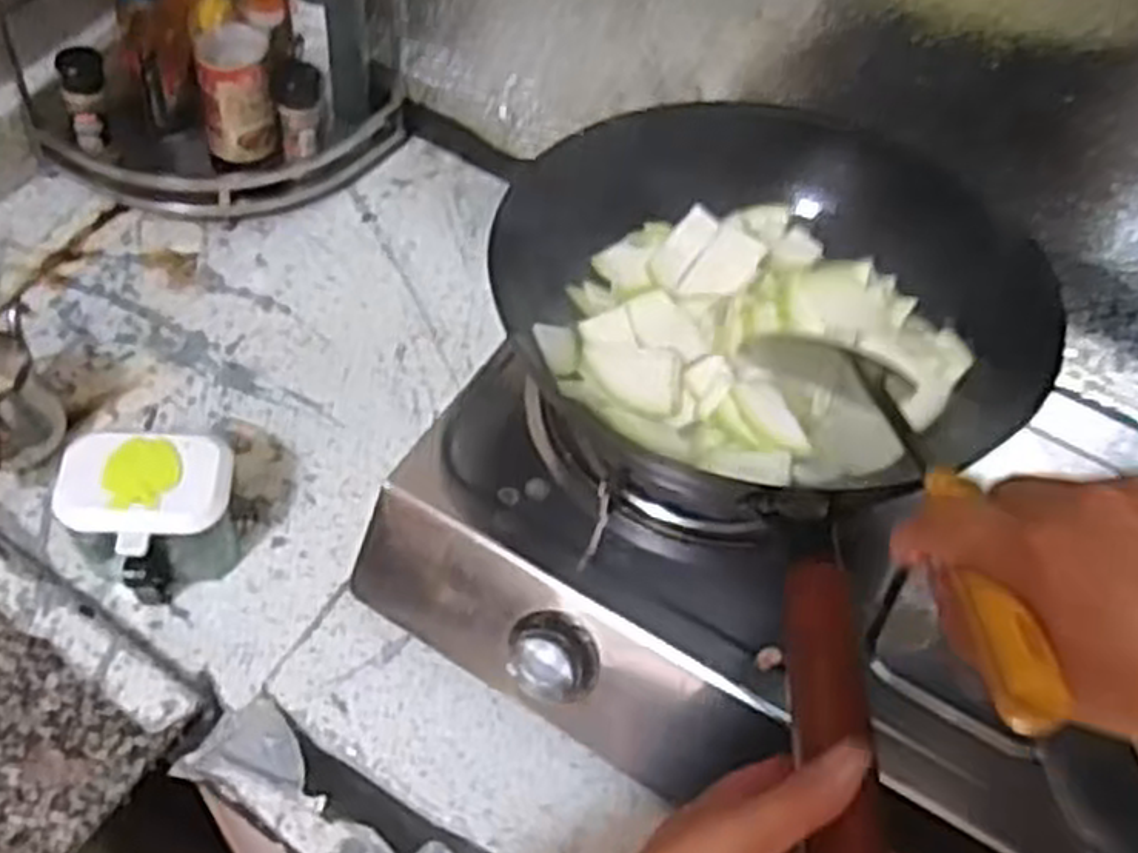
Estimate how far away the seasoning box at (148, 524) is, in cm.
77.3
